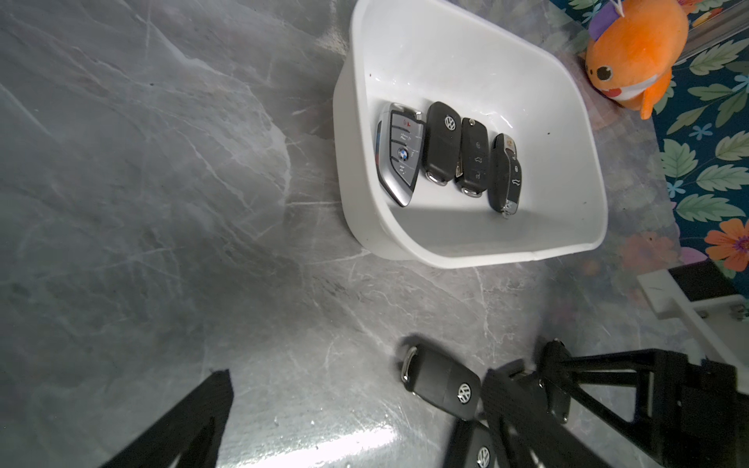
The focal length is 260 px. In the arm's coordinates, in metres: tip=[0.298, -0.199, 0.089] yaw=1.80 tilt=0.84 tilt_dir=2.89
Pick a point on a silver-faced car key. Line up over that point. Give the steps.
Silver-faced car key: pixel (399, 142)
Where the gripper would land: (306, 352)
Offset right in the picture ≈ 0.057 m
Offset up in the picture ≈ 0.139 m
Picture right, in the arm's axes = (cos(yaw), sin(yaw)) = (cos(1.80), sin(1.80)) = (-0.227, 0.974)
Picture up, in the arm's axes = (-sin(yaw), cos(yaw)) = (-0.974, -0.227)
Move = offset right × picture right + offset up × picture up = 0.057 × (-0.227, 0.974) + 0.139 × (-0.974, -0.227) = (-0.148, 0.024) m
Target = tip + move = (0.298, -0.199) + (-0.148, 0.024) = (0.150, -0.175) m
Distance to move = √((-0.148)² + 0.024²) = 0.150 m
Lined up before the move (within 0.02 m)? 0.150 ≥ 0.02, so no
